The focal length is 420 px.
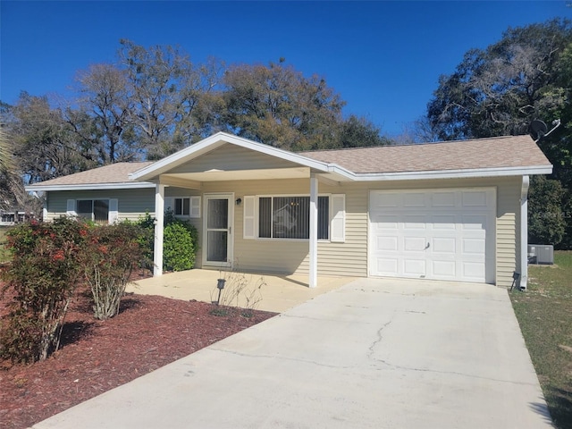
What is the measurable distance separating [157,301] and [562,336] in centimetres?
635

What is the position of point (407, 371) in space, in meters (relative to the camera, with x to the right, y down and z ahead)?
(1.28, 1.64, 4.35)

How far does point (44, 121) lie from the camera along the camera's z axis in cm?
2714

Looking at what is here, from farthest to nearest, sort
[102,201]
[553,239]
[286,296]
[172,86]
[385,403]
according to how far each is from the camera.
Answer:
[172,86]
[553,239]
[102,201]
[286,296]
[385,403]

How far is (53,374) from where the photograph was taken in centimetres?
409

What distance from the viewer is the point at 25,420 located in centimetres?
319

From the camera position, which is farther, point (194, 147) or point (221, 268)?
point (221, 268)

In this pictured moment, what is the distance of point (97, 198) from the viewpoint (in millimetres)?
14484

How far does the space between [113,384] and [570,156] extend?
73.9 feet

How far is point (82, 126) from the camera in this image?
28.4 m

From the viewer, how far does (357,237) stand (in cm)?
1066

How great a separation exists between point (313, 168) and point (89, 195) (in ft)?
30.7

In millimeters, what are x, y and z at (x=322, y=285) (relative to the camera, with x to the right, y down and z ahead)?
(833, 1634, 9555)

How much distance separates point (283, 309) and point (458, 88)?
24737 millimetres

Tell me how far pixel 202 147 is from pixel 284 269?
4070 millimetres

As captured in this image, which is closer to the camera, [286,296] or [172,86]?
[286,296]

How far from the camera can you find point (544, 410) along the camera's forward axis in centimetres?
344

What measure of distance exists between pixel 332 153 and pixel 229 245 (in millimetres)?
4541

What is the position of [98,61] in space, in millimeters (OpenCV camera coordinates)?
(-13058, -10689, 28969)

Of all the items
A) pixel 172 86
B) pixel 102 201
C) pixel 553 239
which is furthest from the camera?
pixel 172 86

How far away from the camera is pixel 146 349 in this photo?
4.88 m

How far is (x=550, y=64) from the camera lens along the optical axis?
24047 millimetres

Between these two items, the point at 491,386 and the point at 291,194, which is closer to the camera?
the point at 491,386
